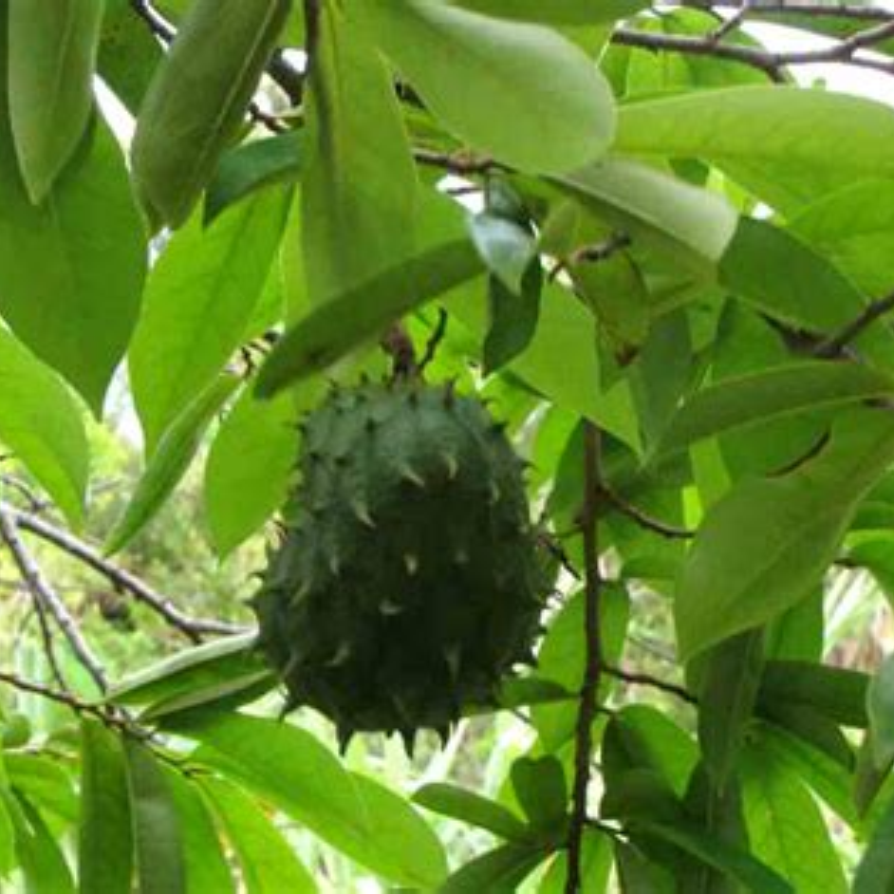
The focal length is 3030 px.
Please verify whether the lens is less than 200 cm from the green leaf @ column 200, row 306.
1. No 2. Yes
2
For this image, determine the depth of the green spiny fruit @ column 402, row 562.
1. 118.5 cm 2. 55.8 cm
1
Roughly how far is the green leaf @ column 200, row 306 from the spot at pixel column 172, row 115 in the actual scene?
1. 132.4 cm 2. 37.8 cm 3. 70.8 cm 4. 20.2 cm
4
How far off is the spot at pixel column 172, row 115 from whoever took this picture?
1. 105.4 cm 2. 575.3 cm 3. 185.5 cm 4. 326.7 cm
1
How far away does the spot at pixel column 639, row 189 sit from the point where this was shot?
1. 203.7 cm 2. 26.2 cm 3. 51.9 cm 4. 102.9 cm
4
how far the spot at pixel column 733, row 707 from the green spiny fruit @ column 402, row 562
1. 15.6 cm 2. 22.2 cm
1
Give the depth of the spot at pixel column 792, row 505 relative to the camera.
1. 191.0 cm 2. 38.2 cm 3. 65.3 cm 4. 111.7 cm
4
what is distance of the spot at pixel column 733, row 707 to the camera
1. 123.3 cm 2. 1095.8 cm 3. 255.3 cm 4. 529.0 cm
1
